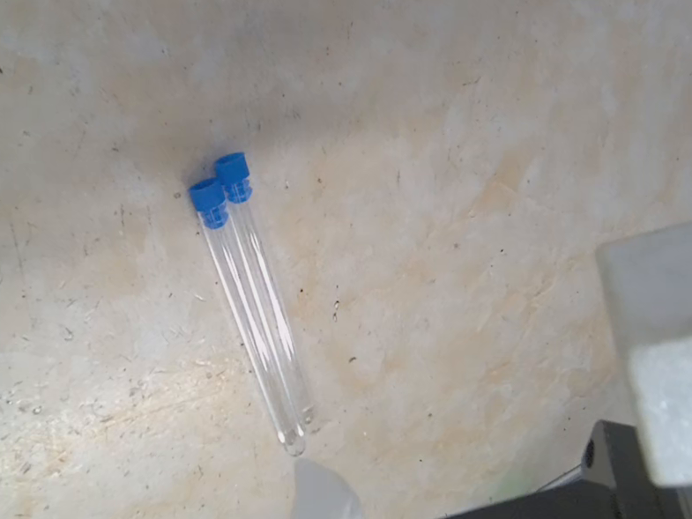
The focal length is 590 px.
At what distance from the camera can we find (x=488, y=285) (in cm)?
42.3

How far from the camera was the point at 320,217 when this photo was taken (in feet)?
1.070

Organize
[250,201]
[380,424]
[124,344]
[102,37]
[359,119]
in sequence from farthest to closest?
[380,424] > [359,119] > [250,201] > [124,344] > [102,37]

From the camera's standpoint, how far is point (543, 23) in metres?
0.403

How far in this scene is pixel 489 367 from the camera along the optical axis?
1.449ft

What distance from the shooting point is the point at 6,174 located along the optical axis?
0.741 feet

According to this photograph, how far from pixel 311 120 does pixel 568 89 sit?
208 mm

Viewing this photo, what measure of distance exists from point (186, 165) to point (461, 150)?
18.2 cm

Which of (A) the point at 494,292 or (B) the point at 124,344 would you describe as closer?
(B) the point at 124,344

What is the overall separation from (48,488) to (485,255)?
295 millimetres

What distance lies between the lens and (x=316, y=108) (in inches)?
12.27

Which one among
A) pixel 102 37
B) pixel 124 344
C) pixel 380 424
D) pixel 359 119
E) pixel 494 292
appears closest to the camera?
pixel 102 37

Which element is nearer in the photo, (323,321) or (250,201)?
(250,201)

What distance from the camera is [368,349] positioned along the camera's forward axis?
36.7 centimetres

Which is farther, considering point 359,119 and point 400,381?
point 400,381

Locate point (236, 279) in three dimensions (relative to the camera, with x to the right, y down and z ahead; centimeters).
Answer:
(-5.7, 1.0, 29.8)

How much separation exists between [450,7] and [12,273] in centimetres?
27.1

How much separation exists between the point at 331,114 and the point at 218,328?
122 millimetres

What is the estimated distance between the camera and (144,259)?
269 mm

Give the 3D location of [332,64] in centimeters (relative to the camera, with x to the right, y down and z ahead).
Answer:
(-0.9, -9.4, 31.2)

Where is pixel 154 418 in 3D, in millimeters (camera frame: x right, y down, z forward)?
(-98, 76, 288)

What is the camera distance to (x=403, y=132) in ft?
1.149

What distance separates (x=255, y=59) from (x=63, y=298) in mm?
139
